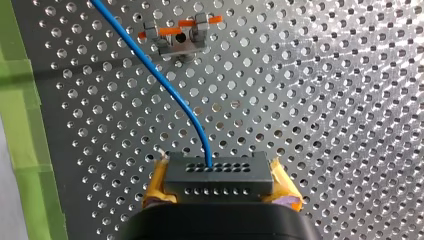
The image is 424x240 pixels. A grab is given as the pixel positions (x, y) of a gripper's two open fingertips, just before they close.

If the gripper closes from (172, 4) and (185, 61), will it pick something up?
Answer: Yes

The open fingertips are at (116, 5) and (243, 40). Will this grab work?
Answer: Yes

